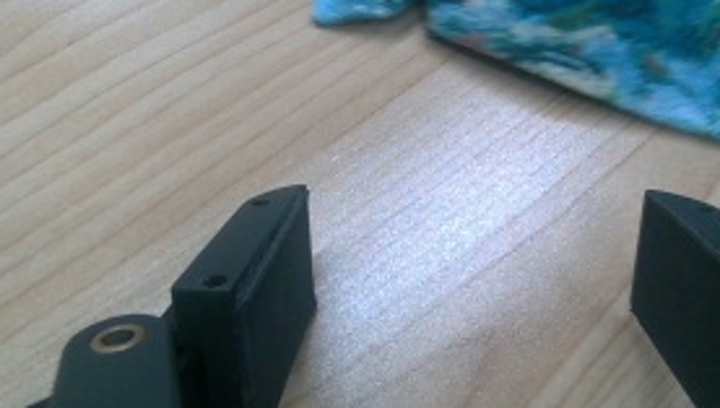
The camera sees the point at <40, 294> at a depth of 109 mm.
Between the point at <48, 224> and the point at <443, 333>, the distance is 80 mm.
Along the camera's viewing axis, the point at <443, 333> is 102 mm out.
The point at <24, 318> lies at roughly 107 mm from the camera.
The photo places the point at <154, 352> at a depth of 67 mm.
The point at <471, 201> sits 116 mm from the camera.
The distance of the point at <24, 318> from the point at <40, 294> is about 5 mm.
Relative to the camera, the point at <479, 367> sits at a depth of 99 mm.
